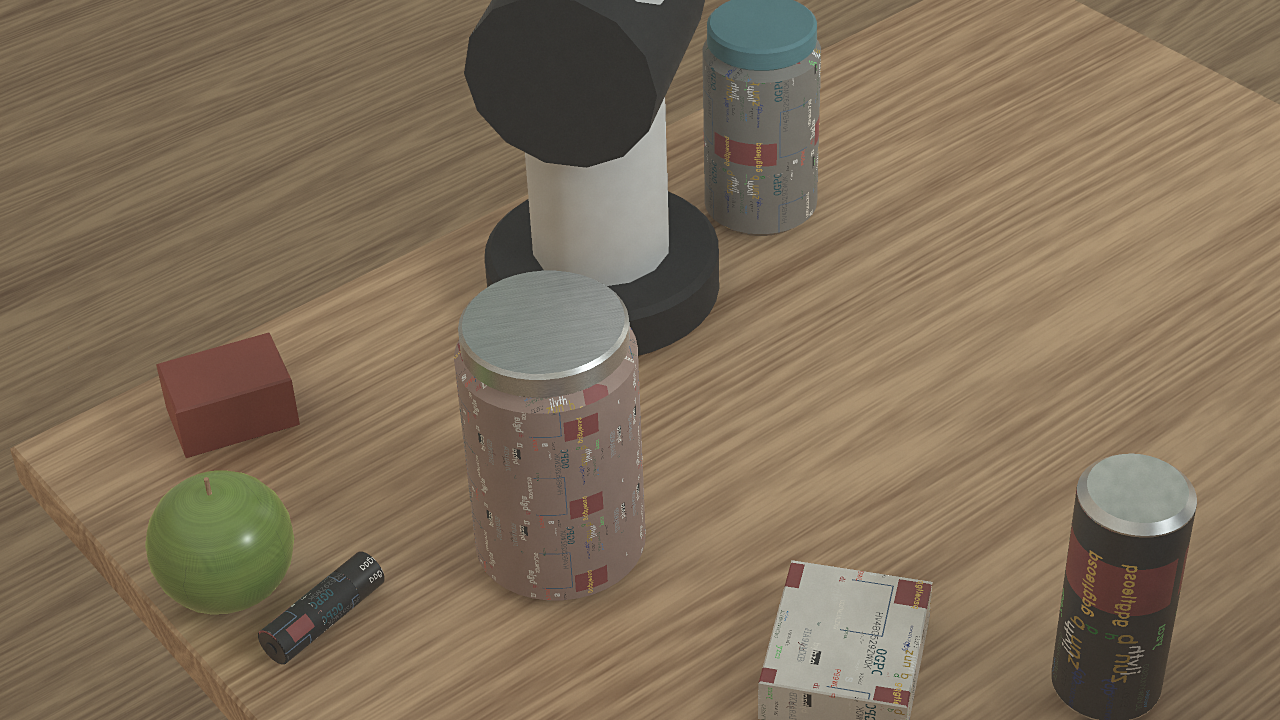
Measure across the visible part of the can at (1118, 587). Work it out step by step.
Physical span: about 5.2 cm
Edge pixels: (1064, 577), (1178, 598)
Span in pixels = sqrt((1178 - 1064)^2 + (598 - 577)^2) = 116 px
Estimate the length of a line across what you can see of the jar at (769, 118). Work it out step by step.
Physical span: about 6.9 cm
Edge pixels: (703, 118), (818, 118)
Span in pixels = 818 - 703 = 115 px
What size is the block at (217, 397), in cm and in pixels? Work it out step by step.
Physical span: about 6.9 cm
Edge pixels: (168, 411), (290, 377)
Span in pixels = sqrt((290 - 168)^2 + (411 - 377)^2) = 127 px
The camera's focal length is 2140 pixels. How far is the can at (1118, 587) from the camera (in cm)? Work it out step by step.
Distance from the camera = focal length * physical span / span in pixels = 2140 * 5.2 / 116 = 95.9 cm
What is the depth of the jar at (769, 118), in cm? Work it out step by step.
Distance from the camera = focal length * physical span / span in pixels = 2140 * 6.9 / 115 = 128.4 cm
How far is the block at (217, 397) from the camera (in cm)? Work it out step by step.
Distance from the camera = focal length * physical span / span in pixels = 2140 * 6.9 / 127 = 116.3 cm
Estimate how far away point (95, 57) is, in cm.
291.6
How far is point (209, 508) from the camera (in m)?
1.07
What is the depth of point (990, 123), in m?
1.42
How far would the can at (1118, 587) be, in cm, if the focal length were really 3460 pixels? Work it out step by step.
Distance from the camera = focal length * physical span / span in pixels = 3460 * 5.2 / 116 = 155.1 cm
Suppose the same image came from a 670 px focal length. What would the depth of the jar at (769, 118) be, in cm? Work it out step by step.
Distance from the camera = focal length * physical span / span in pixels = 670 * 6.9 / 115 = 40.2 cm
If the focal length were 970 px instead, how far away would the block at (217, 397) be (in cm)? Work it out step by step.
Distance from the camera = focal length * physical span / span in pixels = 970 * 6.9 / 127 = 52.7 cm
